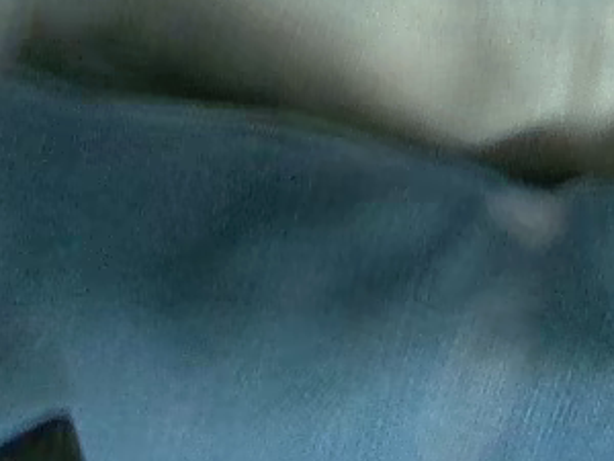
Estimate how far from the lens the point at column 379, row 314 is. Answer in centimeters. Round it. 13 cm
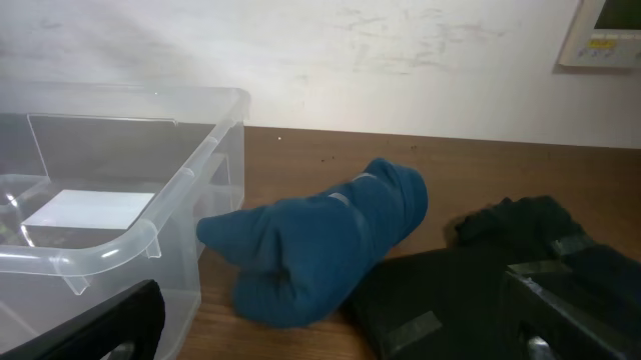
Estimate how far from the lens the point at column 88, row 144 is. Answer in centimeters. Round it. 42 cm
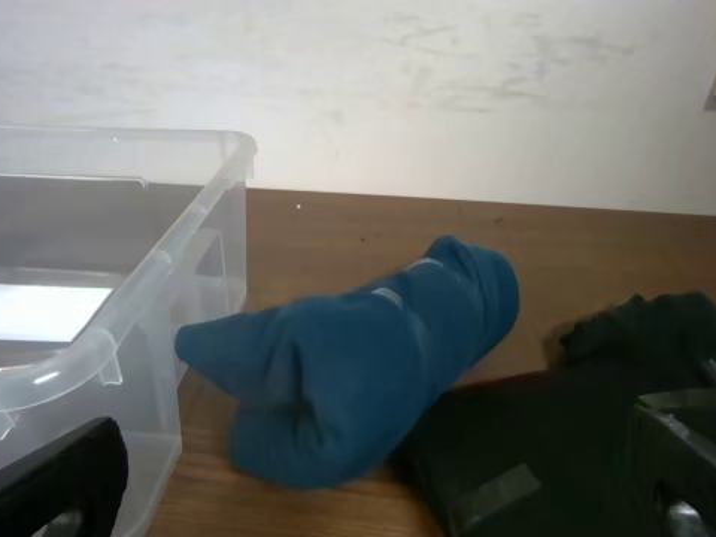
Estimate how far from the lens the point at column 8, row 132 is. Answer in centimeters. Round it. 38 cm
